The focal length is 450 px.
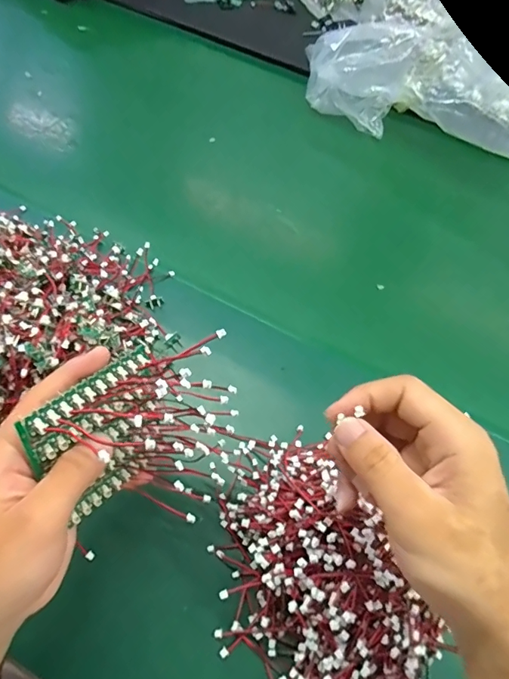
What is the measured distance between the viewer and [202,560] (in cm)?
31.5

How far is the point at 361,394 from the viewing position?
0.229 metres

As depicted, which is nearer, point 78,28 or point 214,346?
point 214,346

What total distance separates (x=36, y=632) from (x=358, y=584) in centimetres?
20.4

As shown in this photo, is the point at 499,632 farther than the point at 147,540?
No

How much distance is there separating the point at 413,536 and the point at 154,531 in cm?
19.9

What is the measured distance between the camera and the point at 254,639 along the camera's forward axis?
29.2 cm

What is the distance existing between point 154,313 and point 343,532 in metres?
0.242

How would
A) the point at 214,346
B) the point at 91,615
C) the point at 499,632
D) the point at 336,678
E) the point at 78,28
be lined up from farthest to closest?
the point at 78,28
the point at 214,346
the point at 91,615
the point at 336,678
the point at 499,632

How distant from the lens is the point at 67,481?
0.749 ft

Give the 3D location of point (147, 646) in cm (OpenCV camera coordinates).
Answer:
(-6.8, 19.5, 28.9)

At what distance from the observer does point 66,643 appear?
0.285 meters

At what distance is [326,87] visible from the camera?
567 millimetres

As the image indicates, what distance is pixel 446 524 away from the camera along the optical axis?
18.9 cm

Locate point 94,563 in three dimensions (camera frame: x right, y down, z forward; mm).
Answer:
(-110, 153, 310)

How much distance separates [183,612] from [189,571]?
0.025 metres

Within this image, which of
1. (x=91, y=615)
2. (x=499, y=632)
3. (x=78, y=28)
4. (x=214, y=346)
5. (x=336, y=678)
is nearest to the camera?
(x=499, y=632)

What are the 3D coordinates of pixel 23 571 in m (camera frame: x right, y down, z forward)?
(-0.108, 0.108, 0.211)

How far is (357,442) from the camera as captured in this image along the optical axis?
21.9cm

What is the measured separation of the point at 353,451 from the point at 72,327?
237mm

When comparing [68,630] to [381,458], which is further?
[68,630]

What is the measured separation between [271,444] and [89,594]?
0.526 ft

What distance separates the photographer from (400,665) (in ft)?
0.890
